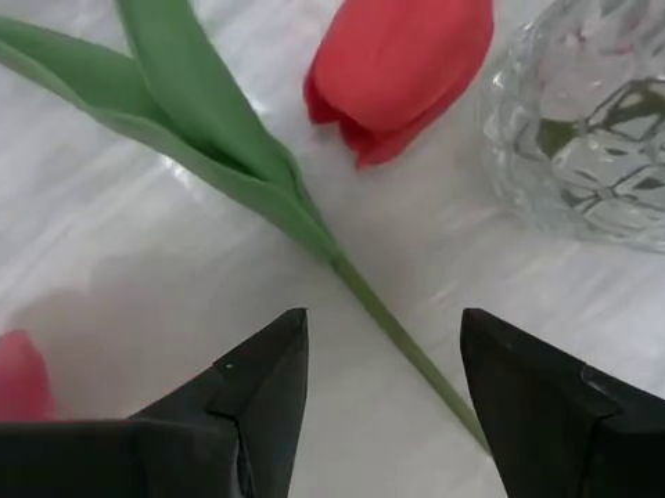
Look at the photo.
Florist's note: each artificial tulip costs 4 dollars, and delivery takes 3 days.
What is the distance between the camera and the white tabletop seen at column 64, row 249 in cm? Answer in a sentence.
Answer: The camera is 10.6 centimeters from the white tabletop seen at column 64, row 249.
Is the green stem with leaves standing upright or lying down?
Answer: The green stem is lying down.
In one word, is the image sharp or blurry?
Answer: Blurry
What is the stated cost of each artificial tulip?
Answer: Each artificial tulip costs 4 dollars.
Guess how far the red tulip bud seen at column 398, row 62 is from the lens. Give it in cm. Answer in a sentence.
Answer: It's 8.7 centimeters away.
Give me the depth of point column 56, row 388. Give it in cm. Tell me briefly.
Answer: Estimated at 10.8 centimeters.
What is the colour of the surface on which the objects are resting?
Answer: The objects are resting on a white surface.
